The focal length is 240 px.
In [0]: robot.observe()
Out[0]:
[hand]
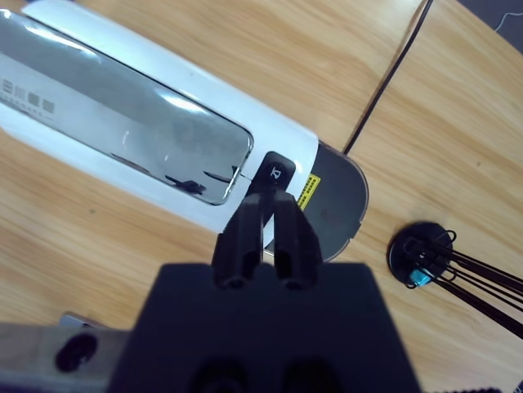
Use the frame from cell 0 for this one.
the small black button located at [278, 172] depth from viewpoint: 144 millimeters
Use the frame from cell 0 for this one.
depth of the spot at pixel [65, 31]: 130 millimeters
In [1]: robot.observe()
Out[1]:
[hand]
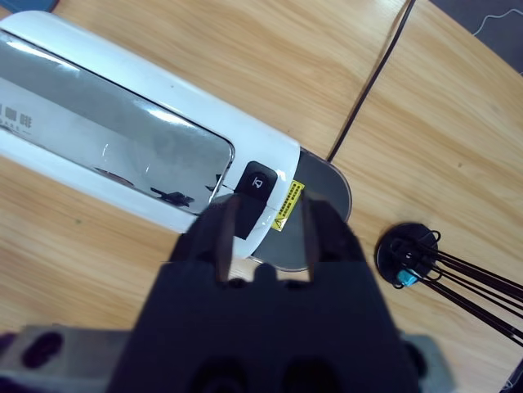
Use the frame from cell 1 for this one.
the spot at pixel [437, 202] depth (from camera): 407 millimeters
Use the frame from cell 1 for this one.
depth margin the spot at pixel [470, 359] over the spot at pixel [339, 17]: 134 millimeters
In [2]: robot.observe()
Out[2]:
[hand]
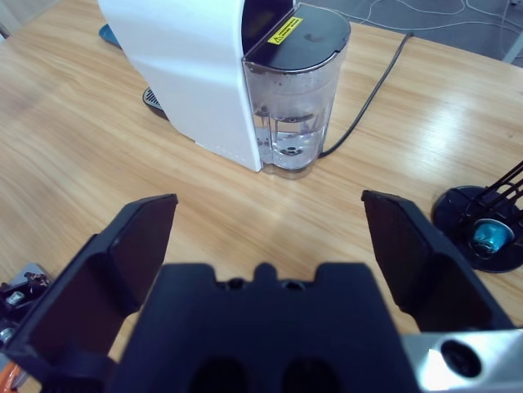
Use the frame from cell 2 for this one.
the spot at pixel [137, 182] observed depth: 370 millimeters
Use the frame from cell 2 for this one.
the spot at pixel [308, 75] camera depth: 201 millimeters
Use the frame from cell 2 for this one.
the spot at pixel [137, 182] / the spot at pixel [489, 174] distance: 500 millimeters
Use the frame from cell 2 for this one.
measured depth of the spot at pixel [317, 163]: 357 millimeters
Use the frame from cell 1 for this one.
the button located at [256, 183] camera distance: 146 millimeters
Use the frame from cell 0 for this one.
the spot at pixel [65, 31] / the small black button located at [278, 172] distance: 143 millimeters
